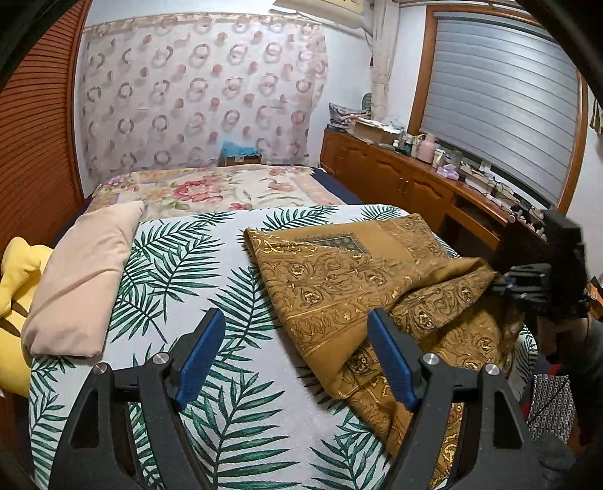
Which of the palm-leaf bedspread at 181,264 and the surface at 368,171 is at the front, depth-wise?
The palm-leaf bedspread at 181,264
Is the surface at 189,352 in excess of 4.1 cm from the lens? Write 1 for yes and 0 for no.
1
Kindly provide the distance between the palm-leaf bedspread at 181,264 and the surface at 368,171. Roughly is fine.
181 cm
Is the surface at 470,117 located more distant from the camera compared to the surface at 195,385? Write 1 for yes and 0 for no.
1
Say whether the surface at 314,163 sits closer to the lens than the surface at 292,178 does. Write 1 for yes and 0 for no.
0
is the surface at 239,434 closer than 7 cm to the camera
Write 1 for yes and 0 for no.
0
